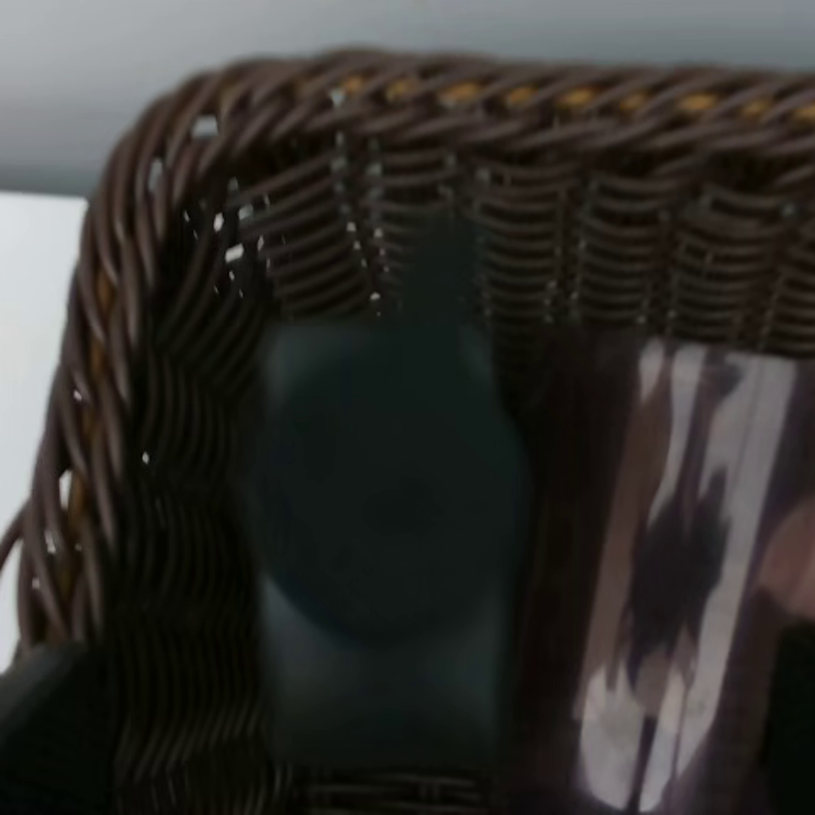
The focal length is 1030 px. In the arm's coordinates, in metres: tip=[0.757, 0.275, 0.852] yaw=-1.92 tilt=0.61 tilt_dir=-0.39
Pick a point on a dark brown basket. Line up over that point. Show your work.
Dark brown basket: pixel (754, 211)
Where the gripper would land: (422, 656)
Offset right in the picture ≈ 0.074 m
Offset up in the picture ≈ 0.092 m
Picture right, in the arm's axes = (cos(yaw), sin(yaw)) = (cos(-1.92), sin(-1.92)) = (-0.342, -0.940)
Picture up, in the arm's axes = (-sin(yaw), cos(yaw)) = (0.940, -0.342)
Move = offset right × picture right + offset up × picture up = 0.074 × (-0.342, -0.940) + 0.092 × (0.940, -0.342) = (0.061, -0.101) m
Goal = tip + move = (0.757, 0.275) + (0.061, -0.101) = (0.818, 0.174) m
Length of the move = √(0.061² + (-0.101)²) = 0.118 m
Lined up already (within 0.02 m)? 0.118 ≥ 0.02, so no
